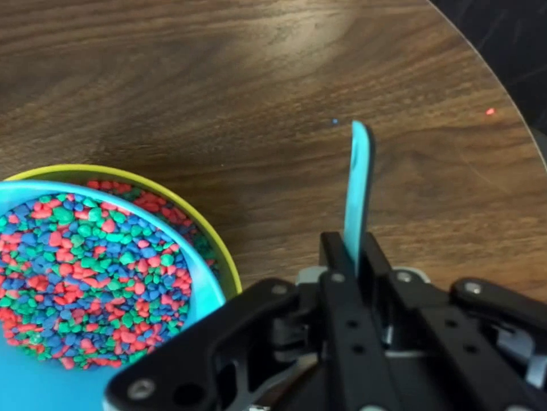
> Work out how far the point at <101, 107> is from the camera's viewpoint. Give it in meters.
The distance from the camera to the point at <101, 107> is 0.277m.
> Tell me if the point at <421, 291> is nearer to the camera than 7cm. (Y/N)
N
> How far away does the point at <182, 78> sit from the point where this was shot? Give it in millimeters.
The point at <182, 78> has a depth from the camera of 274mm.
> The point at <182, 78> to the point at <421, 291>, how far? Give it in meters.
The vector from the point at <182, 78> to the point at <421, 291> has a length of 0.213m.
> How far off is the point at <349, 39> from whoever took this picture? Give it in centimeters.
The point at <349, 39> lies at roughly 27.0cm from the camera.
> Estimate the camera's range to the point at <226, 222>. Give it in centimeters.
The estimated depth of the point at <226, 222> from the camera is 30.2cm.
